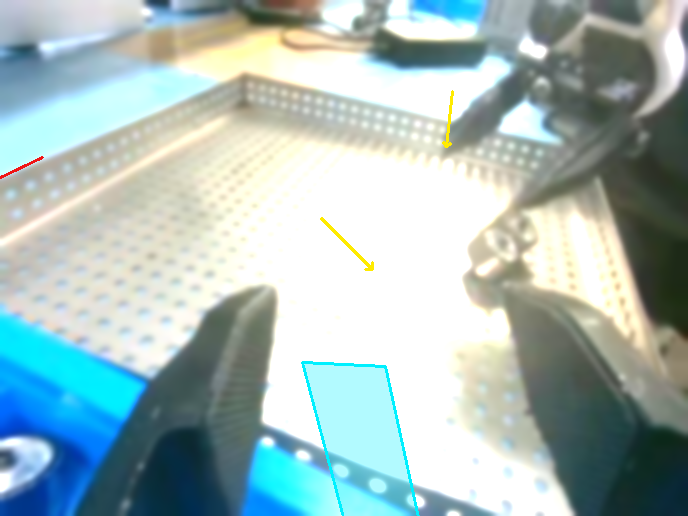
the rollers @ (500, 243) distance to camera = 12 in
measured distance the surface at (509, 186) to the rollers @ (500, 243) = 6 in
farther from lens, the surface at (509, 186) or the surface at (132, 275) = The surface at (509, 186)
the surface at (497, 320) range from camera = 11 in
